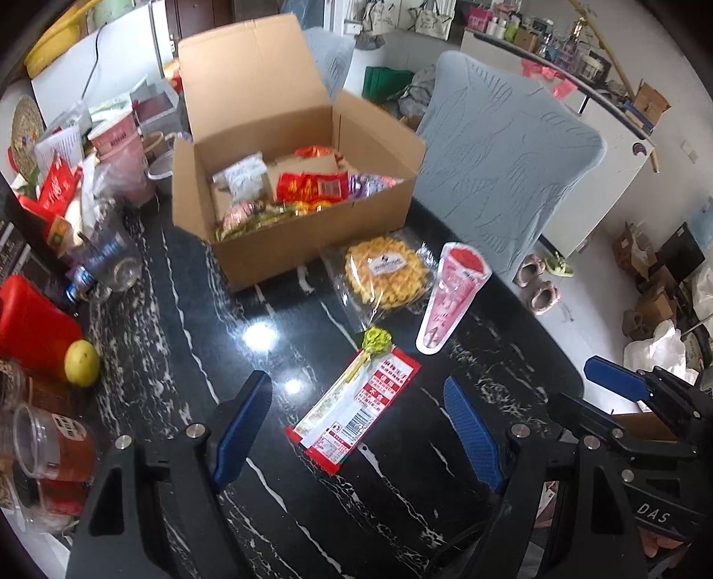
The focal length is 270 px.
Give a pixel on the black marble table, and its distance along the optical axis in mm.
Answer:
[178,312], 274 mm

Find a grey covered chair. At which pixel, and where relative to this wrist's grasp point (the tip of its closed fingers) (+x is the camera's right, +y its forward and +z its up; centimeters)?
[513, 156], offset (34.9, 34.0, 35.6)

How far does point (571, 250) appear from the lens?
47.95 inches

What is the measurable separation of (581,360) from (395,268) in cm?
142.4

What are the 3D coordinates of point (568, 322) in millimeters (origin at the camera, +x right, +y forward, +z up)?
(1152, 1145, -114)

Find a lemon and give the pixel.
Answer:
(81, 363)

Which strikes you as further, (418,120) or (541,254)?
(418,120)

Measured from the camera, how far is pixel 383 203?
283mm

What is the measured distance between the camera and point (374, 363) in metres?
0.257

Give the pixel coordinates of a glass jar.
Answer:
[107, 263]

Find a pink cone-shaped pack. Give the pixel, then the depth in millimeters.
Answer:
(452, 294), 297 millimeters

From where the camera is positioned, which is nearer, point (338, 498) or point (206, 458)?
point (206, 458)

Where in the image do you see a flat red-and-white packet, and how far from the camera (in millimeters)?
(357, 414), 232 millimeters

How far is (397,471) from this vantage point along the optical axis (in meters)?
0.216

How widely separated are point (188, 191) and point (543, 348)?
45.0 centimetres

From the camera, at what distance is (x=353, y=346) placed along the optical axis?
27.3cm

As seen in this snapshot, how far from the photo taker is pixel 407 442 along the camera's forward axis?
230 mm

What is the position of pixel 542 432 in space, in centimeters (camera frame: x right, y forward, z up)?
(21.4, 23.3, -15.0)

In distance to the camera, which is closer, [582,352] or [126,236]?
[126,236]

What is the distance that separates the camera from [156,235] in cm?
32.8

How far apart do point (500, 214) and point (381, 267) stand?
433 millimetres

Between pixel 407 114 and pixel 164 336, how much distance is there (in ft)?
6.503

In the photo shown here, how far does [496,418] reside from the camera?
7.9cm
